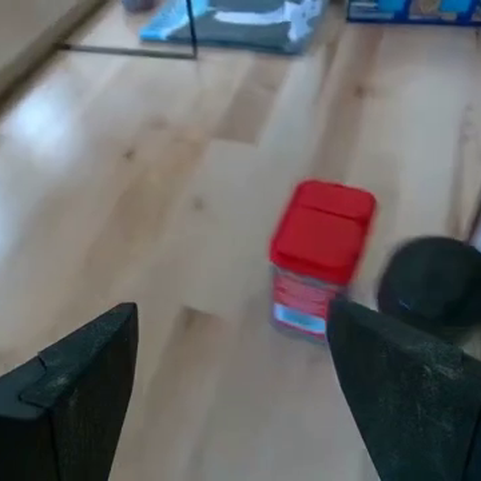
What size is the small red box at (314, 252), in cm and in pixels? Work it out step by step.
Actual size: about 9.1 cm
Endpoints: (288, 326), (339, 184)
Apparent size = sqrt((339 - 288)^2 + (326 - 184)^2) = 151 px
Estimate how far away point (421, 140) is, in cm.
38.1
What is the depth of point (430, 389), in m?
0.065
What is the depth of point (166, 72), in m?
0.507
